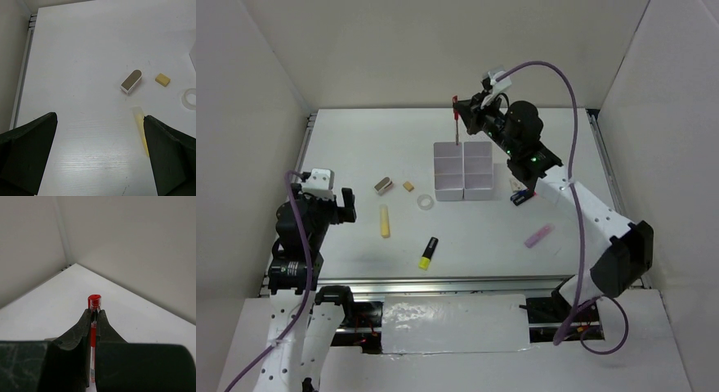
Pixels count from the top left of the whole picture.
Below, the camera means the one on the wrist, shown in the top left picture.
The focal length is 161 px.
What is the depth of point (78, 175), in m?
0.350
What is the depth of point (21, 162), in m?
0.090
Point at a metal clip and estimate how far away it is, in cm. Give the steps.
Position in the image: (131, 81)
Edges: (123, 91), (140, 71)
Size in pixels = sqrt((140 - 123)^2 + (91 - 71)^2) = 26 px
Physical size: about 6.5 cm
Depth = focal length * physical size / size in pixels = 161 * 6.5 / 26 = 40.2 cm
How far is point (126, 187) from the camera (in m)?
0.331
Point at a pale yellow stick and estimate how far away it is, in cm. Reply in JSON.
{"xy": [139, 118], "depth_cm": 39.0}
